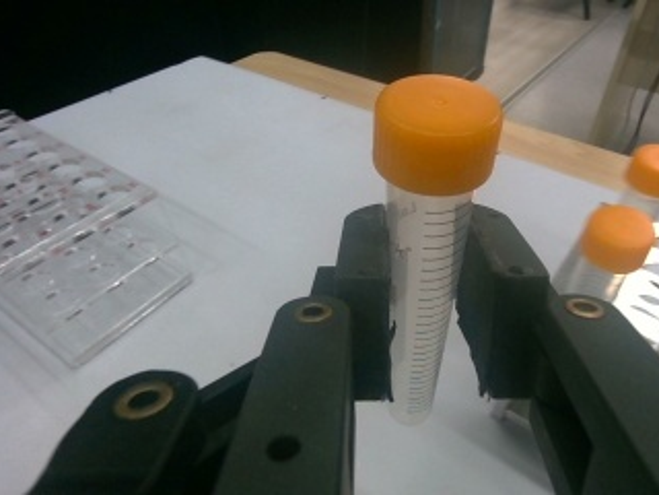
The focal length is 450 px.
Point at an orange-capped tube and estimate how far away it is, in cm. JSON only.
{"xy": [608, 254], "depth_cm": 13.3}
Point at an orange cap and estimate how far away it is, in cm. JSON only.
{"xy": [437, 122], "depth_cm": 6.2}
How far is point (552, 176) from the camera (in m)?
0.379
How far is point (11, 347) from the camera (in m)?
0.248
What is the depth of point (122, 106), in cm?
45.8
